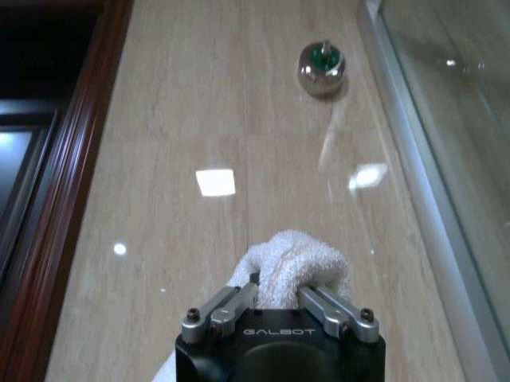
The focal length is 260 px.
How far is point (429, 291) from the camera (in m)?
0.323
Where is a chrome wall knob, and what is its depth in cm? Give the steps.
Location: (321, 68)
Endpoints: (298, 68), (344, 68)
Apparent size = 344 − 298 = 46 px
Actual size ≈ 8.1 cm
Depth = focal length × actual size ÷ apparent size = 260 × 8.1 ÷ 46 = 45.8 cm
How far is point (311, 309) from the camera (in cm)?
14.7
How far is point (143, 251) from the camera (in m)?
0.346
